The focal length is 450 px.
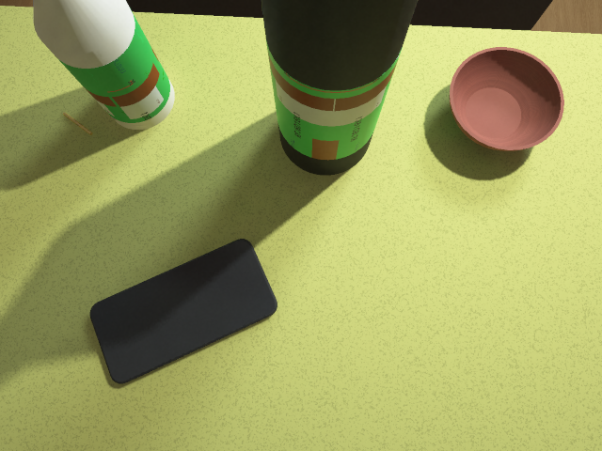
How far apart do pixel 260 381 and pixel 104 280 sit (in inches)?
6.51

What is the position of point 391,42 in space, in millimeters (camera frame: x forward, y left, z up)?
(246, -49, 99)

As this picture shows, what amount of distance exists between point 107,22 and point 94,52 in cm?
2.3

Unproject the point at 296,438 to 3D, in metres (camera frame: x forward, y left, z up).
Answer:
(0.375, 0.004, -0.177)

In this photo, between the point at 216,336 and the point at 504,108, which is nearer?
the point at 216,336

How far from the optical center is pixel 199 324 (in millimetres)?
389

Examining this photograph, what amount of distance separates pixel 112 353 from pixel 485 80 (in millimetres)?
424

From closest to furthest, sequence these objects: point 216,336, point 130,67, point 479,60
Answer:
point 130,67 < point 216,336 < point 479,60

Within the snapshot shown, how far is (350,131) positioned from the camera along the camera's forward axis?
0.337 m

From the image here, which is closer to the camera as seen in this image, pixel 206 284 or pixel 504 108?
pixel 206 284

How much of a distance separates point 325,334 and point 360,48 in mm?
245

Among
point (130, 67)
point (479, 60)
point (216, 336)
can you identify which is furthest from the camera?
point (479, 60)

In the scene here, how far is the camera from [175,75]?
45.2cm

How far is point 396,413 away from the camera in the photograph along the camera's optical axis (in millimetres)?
378

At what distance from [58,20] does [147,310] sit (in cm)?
23.1

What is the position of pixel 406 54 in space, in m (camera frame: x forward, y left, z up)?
(0.454, -0.106, 0.171)

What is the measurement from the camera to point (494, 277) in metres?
0.403

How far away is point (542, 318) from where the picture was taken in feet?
1.293

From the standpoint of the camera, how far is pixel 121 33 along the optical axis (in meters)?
0.327

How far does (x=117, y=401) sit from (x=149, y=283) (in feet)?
0.335

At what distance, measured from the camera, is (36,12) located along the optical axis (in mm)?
307

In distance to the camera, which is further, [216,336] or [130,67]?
[216,336]

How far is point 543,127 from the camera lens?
41.2 cm
